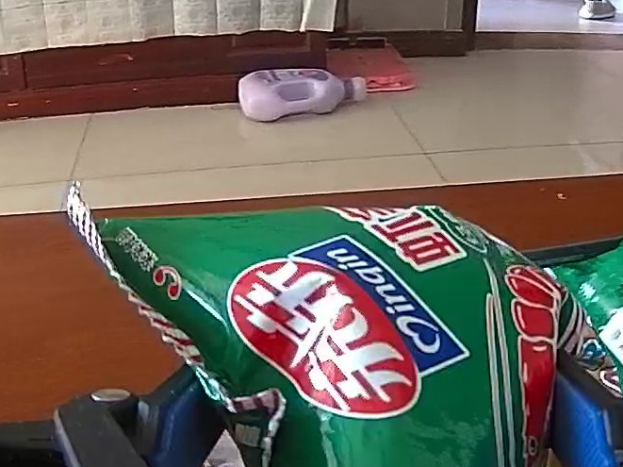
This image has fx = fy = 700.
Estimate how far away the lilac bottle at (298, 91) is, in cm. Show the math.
True span ≈ 32.7 cm
Opposite edges: (239, 100), (362, 82)
Span in pixels = √((362 − 239)² + (100 − 82)²) = 124 px
Depth = focal length × true span ÷ span in pixels = 700 × 32.7 ÷ 124 = 184.6 cm
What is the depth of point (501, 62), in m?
2.257
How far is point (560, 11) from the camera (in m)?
3.017
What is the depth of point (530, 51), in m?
2.390
